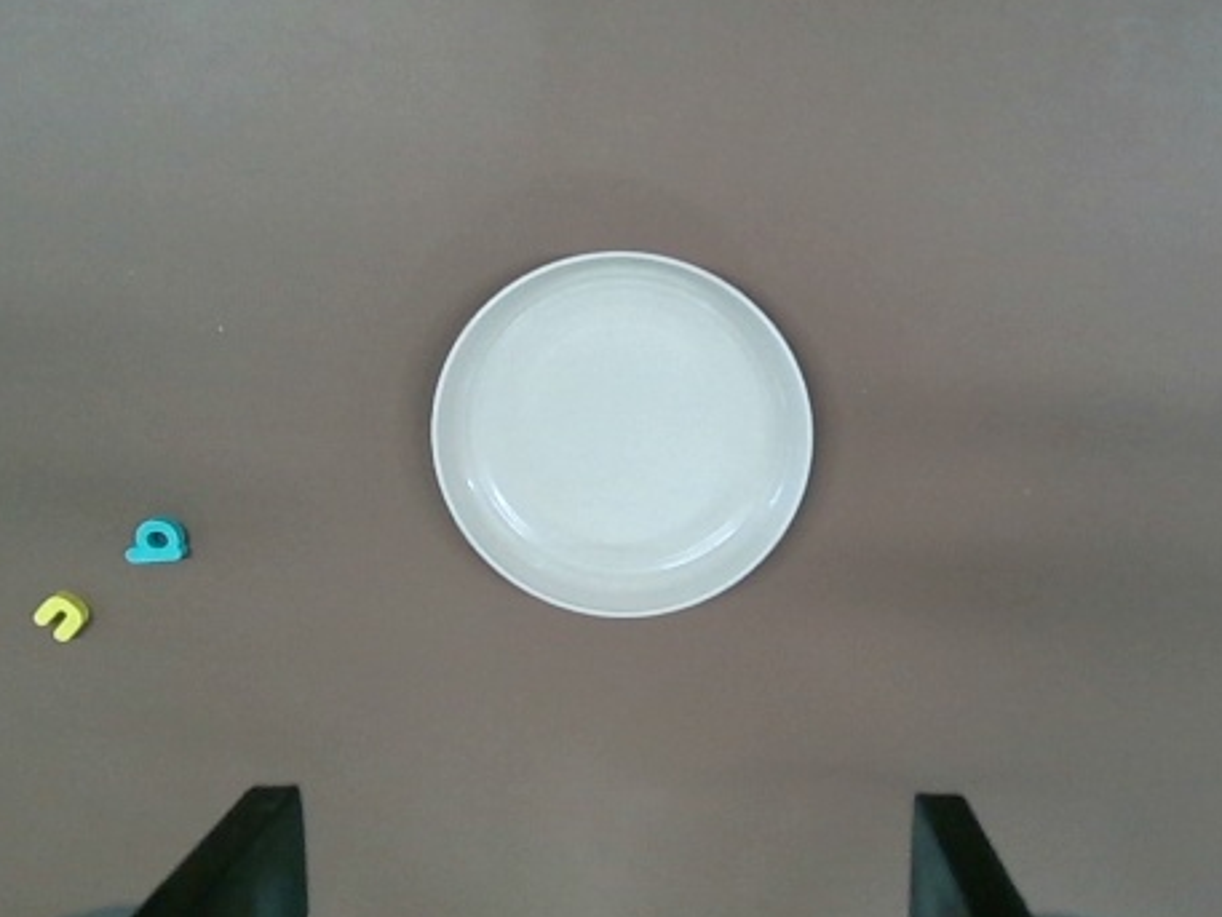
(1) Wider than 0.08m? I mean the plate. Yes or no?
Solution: yes
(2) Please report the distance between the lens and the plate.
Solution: The estimated depth of the plate from the camera is 0.555m.
